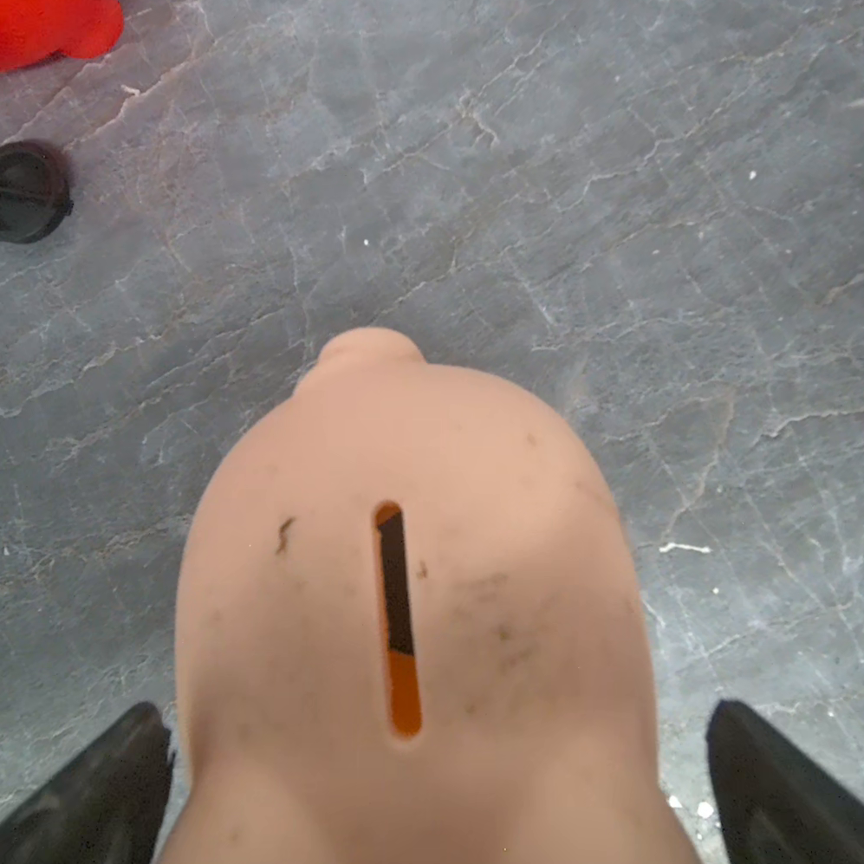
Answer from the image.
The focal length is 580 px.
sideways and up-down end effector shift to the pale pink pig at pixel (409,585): Left by 0 cm, then up by 2 cm.
